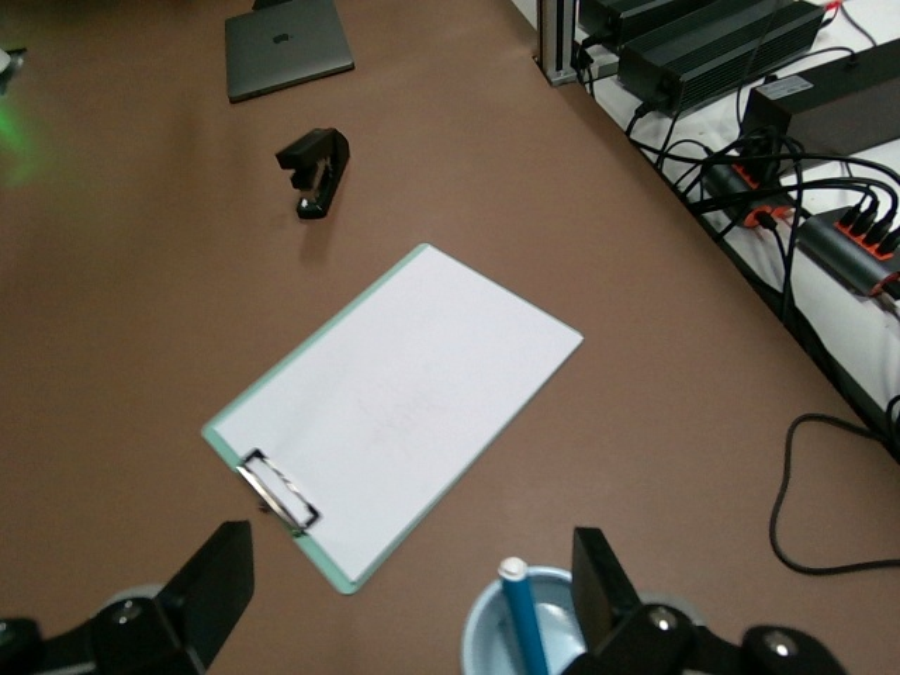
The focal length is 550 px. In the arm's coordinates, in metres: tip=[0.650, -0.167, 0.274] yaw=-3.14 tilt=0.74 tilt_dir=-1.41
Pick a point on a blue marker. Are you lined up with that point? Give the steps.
Blue marker: pixel (513, 570)
Spot straight below the gripper: (481, 624)
Offset right in the image ≈ 0.022 m
Offset up in the image ≈ 0.023 m
Image right, in the arm's axes = (cos(yaw), sin(yaw)) = (cos(-3.14), sin(-3.14)) = (-1.000, -0.002)
Image up, in the arm's axes = (-sin(yaw), cos(yaw)) = (0.002, -1.000)
Move = offset right · image right + offset up · image up = 0.022 · (-1.000, -0.002) + 0.023 · (0.002, -1.000) = (-0.022, -0.023) m
New position = tip + move = (0.650, -0.167) + (-0.022, -0.023) = (0.628, -0.190) m
Distance to move = √((-0.022)² + (-0.023)²) = 0.032 m
Lined up (within 0.02 m)? 0.032 ≥ 0.02, so no
